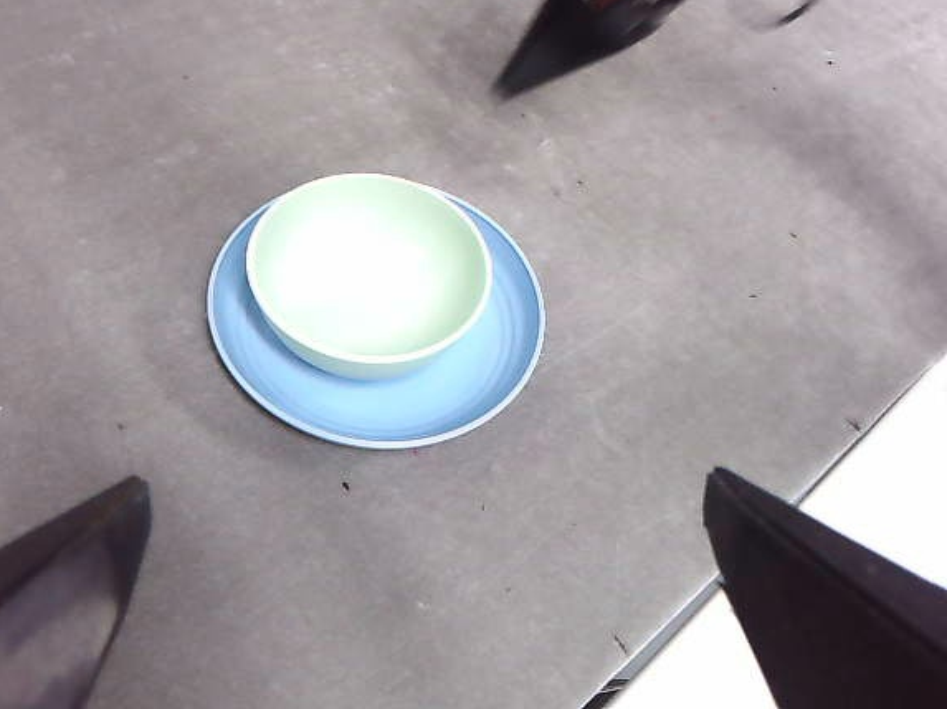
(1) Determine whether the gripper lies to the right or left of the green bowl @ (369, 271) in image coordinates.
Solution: right
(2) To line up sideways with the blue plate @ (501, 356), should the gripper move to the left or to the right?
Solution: right
